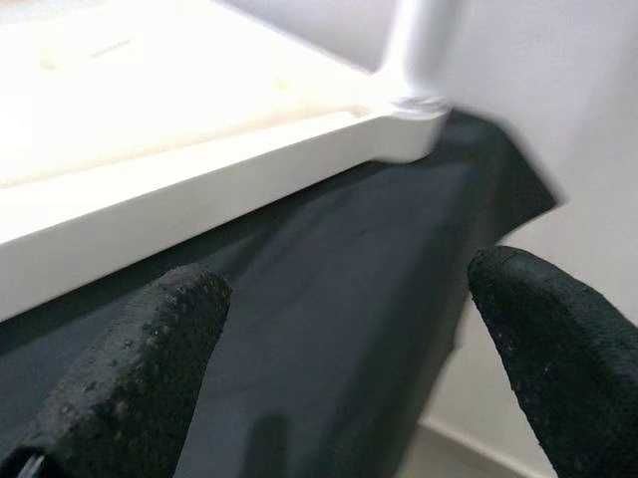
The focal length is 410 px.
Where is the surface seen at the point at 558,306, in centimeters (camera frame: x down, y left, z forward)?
(1.3, -4.3, 7.2)

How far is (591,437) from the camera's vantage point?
62mm

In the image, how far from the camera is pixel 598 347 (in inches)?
2.48

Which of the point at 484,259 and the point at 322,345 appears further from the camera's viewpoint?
the point at 322,345

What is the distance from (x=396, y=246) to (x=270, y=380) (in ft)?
0.37

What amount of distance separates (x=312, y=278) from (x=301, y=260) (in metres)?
0.01

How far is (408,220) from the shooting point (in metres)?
0.27

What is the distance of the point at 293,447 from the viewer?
0.16 m

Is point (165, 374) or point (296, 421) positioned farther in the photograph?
point (296, 421)

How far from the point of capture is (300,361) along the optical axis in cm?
18.5

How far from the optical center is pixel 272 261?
0.736 feet

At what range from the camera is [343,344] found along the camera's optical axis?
0.640ft

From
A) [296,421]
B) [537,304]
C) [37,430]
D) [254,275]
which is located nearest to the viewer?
[37,430]

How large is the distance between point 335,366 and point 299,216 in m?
0.10

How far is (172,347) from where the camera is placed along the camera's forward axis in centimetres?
7.0

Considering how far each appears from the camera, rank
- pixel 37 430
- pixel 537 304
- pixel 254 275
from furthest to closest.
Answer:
1. pixel 254 275
2. pixel 537 304
3. pixel 37 430

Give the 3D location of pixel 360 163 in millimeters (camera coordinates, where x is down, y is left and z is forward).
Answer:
(-54, -30, 303)

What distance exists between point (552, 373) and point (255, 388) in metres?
0.13

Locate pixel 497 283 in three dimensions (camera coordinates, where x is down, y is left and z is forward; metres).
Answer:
(0.010, -0.039, 0.089)

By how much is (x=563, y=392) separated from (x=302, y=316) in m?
0.14

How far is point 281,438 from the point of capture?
159mm

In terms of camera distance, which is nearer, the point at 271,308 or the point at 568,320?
the point at 568,320
